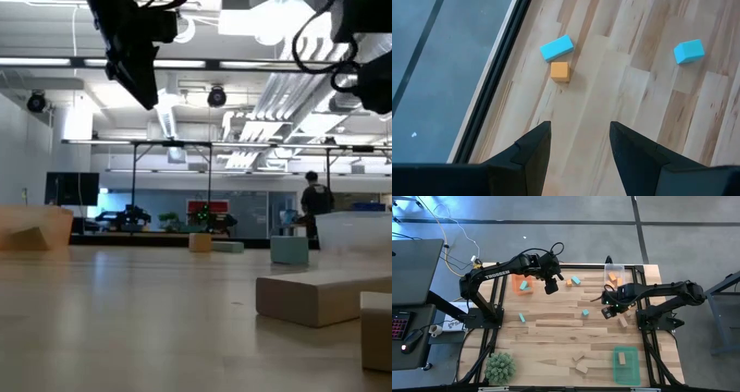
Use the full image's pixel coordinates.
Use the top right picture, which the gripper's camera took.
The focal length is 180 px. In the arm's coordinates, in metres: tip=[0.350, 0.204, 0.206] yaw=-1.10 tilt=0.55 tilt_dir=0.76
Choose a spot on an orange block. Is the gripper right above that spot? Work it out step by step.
Orange block: pixel (560, 71)
Spot straight below the gripper: (594, 130)
Offset right in the image ≈ -0.056 m
Offset up in the image ≈ 0.105 m
Image right, in the arm's axes = (cos(yaw), sin(yaw)) = (cos(-1.10), sin(-1.10)) = (0.454, -0.891)
Image up, in the arm's axes = (-sin(yaw), cos(yaw)) = (0.891, 0.454)
Move = offset right · image right + offset up · image up = -0.056 · (0.454, -0.891) + 0.105 · (0.891, 0.454) = (0.068, 0.098) m
New position = tip + move = (0.350, 0.204) + (0.068, 0.098) = (0.418, 0.302) m
Length of the move = √(0.068² + 0.098²) = 0.119 m
Lined up (within 0.02 m)? 0.119 ≥ 0.02, so no
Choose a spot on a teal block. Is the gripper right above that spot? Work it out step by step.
Teal block: pixel (557, 46)
Spot straight below the gripper: (594, 130)
Offset right in the image ≈ -0.065 m
Offset up in the image ≈ 0.159 m
Image right, in the arm's axes = (cos(yaw), sin(yaw)) = (cos(-1.10), sin(-1.10)) = (0.454, -0.891)
Image up, in the arm's axes = (-sin(yaw), cos(yaw)) = (0.891, 0.454)
Move = offset right · image right + offset up · image up = -0.065 · (0.454, -0.891) + 0.159 · (0.891, 0.454) = (0.112, 0.130) m
New position = tip + move = (0.350, 0.204) + (0.112, 0.130) = (0.462, 0.334) m
Length of the move = √(0.112² + 0.130²) = 0.172 m
Lined up (within 0.02 m)? 0.172 ≥ 0.02, so no
